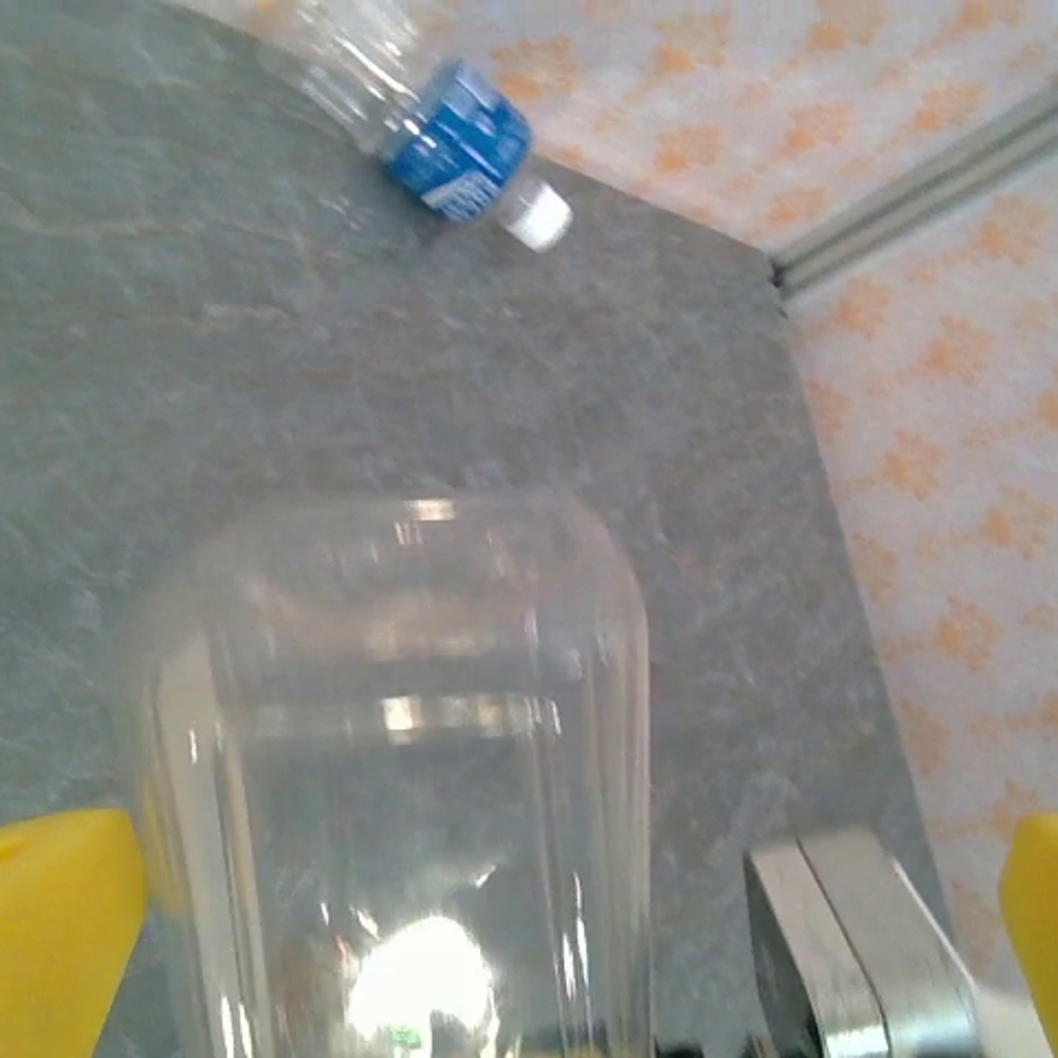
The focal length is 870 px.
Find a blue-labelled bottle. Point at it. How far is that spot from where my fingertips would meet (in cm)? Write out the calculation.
Where the fingertips would meet: pixel (571, 851), depth ≈ 9.4 cm
Blue-labelled bottle: pixel (417, 109), depth ≈ 39.3 cm
Ahead = object depth - fingertip depth = 39.3 - 9.4 = 29.9 cm
Right of the fingertips ≈ -6.6 cm
Down from the fingertips ≈ -22.7 cm
Total distance = √(ahead² + right² + down²) = √(29.9² + (-6.6)² + (-22.7)²) = 38.1 cm
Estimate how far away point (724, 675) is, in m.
0.500
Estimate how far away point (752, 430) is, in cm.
60.6
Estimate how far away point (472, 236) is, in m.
0.466
